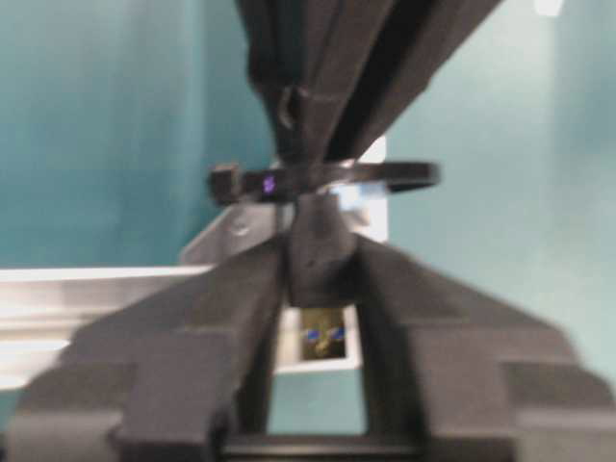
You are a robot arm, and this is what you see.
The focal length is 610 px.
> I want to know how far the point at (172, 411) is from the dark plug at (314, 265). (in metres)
0.06 metres
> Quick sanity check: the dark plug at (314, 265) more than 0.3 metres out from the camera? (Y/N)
N
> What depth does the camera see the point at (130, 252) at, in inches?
8 inches
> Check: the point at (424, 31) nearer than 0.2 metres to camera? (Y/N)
Y
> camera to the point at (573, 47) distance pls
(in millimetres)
234 millimetres
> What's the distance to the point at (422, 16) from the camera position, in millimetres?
126 millimetres
